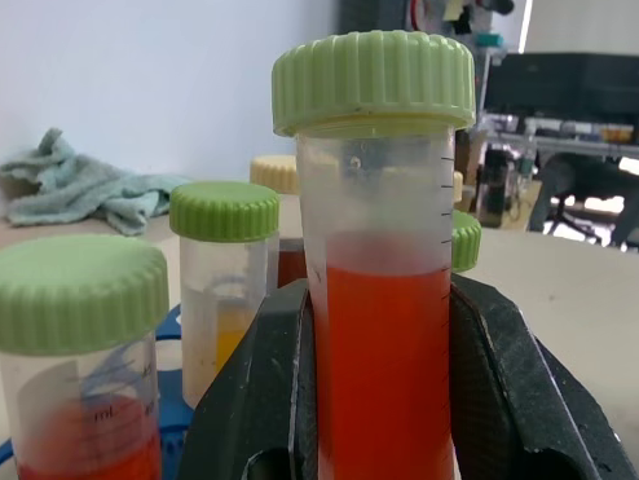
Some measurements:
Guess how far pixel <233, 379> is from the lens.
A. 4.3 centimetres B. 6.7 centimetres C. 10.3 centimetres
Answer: B
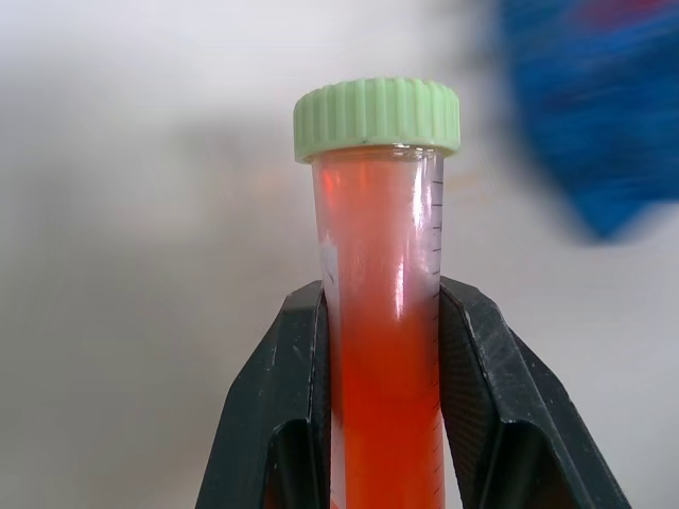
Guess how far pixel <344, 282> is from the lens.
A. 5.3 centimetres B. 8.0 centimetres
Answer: B
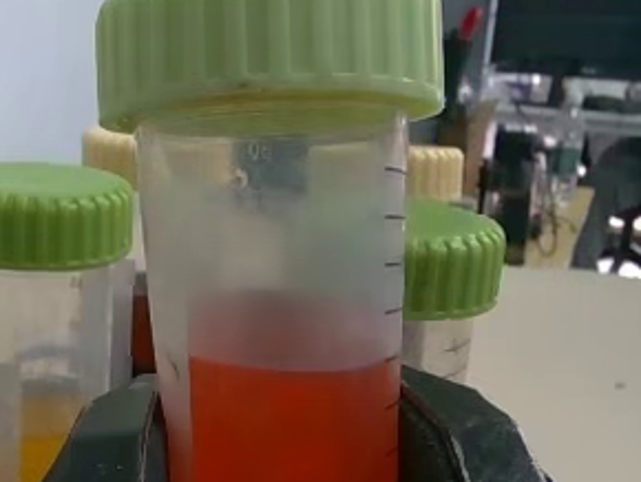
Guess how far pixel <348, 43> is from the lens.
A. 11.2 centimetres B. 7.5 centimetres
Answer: B
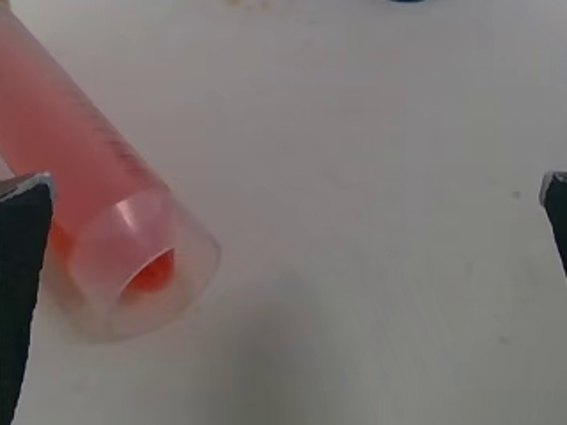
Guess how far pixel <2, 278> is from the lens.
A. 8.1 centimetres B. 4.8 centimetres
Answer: A
